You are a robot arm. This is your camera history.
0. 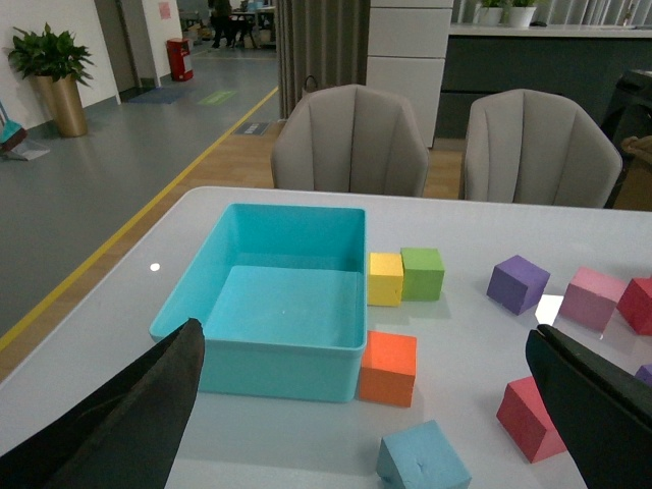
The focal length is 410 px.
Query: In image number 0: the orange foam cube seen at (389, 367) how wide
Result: 59 mm
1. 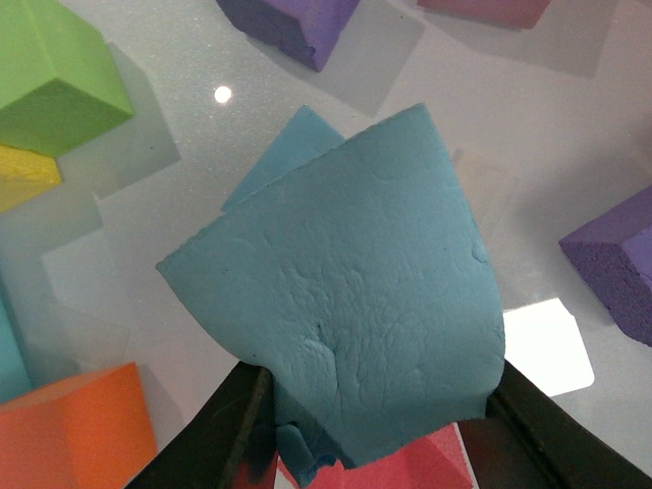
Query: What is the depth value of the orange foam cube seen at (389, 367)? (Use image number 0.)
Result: 452 mm
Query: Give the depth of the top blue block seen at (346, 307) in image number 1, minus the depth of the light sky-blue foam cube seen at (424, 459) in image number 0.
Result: -283 mm
